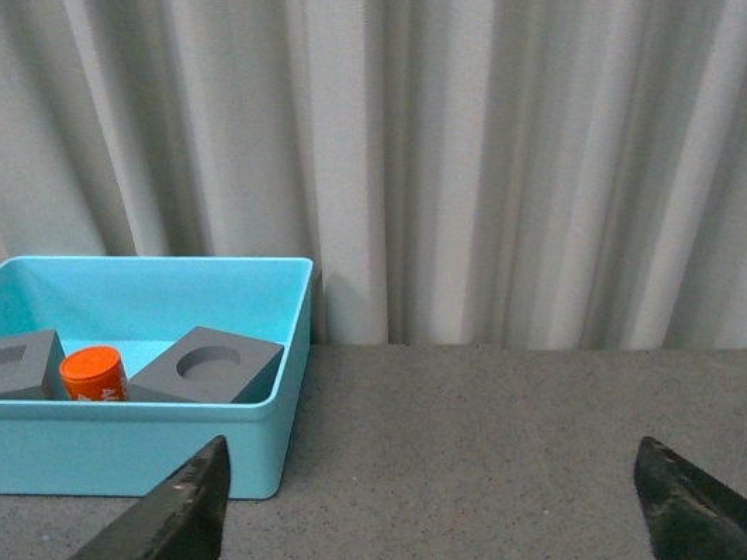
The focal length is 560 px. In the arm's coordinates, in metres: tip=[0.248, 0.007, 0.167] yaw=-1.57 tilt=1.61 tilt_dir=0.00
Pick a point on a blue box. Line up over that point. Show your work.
Blue box: pixel (107, 453)
Spot straight below the gripper: below the image
Offset right in the image ~ -0.206 m
Offset up in the image ~ 0.231 m
Image right, in the arm's axes = (cos(yaw), sin(yaw)) = (cos(-1.57), sin(-1.57)) = (0.001, -1.000)
Image up, in the arm's axes = (-sin(yaw), cos(yaw)) = (1.000, 0.001)
Move = offset right * image right + offset up * image up = -0.206 * (0.001, -1.000) + 0.231 * (1.000, 0.001) = (0.231, 0.206) m
Goal = tip + move = (0.248, 0.007) + (0.231, 0.206) = (0.479, 0.213) m
Length of the move = sqrt(0.231**2 + 0.206**2) = 0.310 m
Lined up already (within 0.02 m)? 0.310 >= 0.02, so no
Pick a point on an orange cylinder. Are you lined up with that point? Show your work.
Orange cylinder: pixel (93, 372)
Spot straight below the gripper: below the image
Offset right in the image ~ -0.233 m
Offset up in the image ~ 0.288 m
Image right, in the arm's axes = (cos(yaw), sin(yaw)) = (cos(-1.57), sin(-1.57)) = (0.001, -1.000)
Image up, in the arm's axes = (-sin(yaw), cos(yaw)) = (1.000, 0.001)
Move = offset right * image right + offset up * image up = -0.233 * (0.001, -1.000) + 0.288 * (1.000, 0.001) = (0.288, 0.233) m
Goal = tip + move = (0.248, 0.007) + (0.288, 0.233) = (0.536, 0.240) m
Length of the move = sqrt(0.288**2 + 0.233**2) = 0.370 m
Lined up (within 0.02 m)? 0.370 >= 0.02, so no
